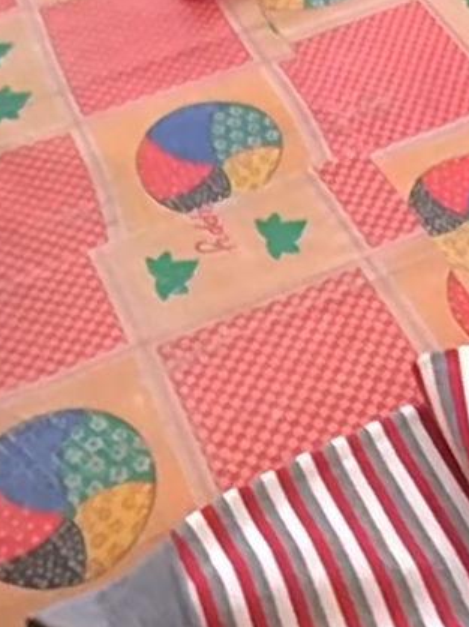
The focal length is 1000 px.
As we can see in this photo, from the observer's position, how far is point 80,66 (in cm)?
84.1

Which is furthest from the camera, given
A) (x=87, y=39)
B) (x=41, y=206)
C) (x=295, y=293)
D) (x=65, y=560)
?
(x=87, y=39)

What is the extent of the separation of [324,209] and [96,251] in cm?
16.7

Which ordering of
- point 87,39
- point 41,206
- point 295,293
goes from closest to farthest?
1. point 295,293
2. point 41,206
3. point 87,39

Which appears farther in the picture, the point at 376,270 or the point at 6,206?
the point at 6,206

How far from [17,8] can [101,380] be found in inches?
16.45

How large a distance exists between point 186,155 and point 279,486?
0.29 metres

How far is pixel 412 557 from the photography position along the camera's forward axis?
0.55 metres

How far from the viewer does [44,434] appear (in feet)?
2.09

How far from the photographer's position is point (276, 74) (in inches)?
32.17

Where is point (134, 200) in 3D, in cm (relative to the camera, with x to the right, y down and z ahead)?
(-7.4, -8.5, 74.9)

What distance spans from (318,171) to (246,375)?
186mm

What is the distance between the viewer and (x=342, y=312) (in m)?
0.67

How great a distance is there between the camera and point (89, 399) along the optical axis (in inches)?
25.47

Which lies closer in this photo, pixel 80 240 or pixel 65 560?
pixel 65 560

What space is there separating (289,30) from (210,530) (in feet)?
1.52

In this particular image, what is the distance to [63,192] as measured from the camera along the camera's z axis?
2.507 ft

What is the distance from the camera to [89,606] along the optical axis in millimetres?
546

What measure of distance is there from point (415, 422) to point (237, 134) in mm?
294

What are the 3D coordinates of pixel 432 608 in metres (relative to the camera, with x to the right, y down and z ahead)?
(0.104, 0.153, 0.530)

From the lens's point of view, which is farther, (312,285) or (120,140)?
(120,140)

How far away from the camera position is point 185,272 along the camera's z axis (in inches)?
27.72

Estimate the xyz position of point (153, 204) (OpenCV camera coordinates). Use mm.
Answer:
(-59, -81, 743)
